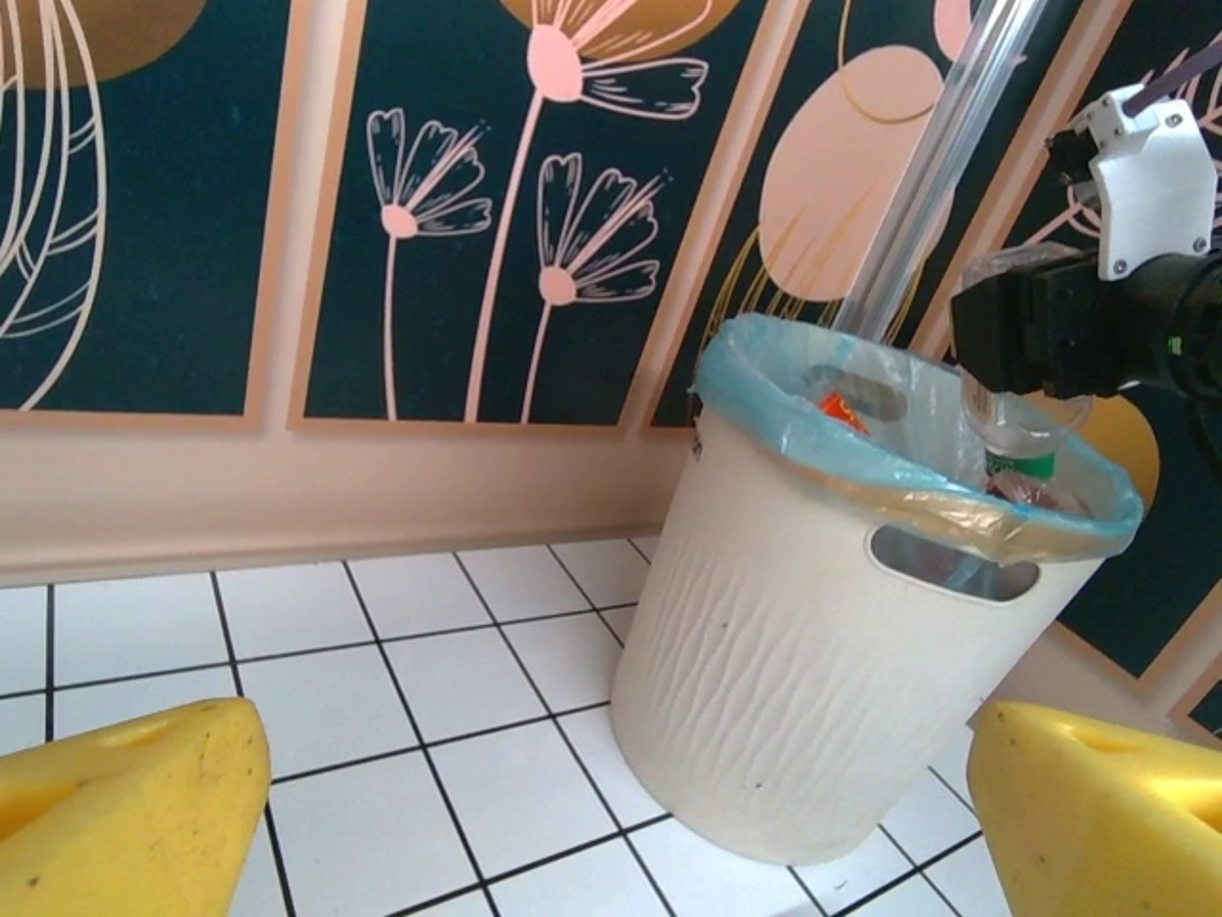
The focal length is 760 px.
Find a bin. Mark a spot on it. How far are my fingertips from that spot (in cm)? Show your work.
Where the fingertips would meet: pixel (618, 738), depth ≈ 9.4 cm
Bin: pixel (804, 663), depth ≈ 41.7 cm
Forward = object depth - fingertip depth = 41.7 - 9.4 = 32.3 cm
Right of the fingertips ≈ 10.8 cm
Down from the fingertips ≈ 7.7 cm
Straight-line distance = √(forward² + right² + down²) = √(32.3² + 10.8² + 7.7²) = 34.9 cm
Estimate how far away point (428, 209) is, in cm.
55.5
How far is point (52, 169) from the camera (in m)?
0.431
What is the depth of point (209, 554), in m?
0.590
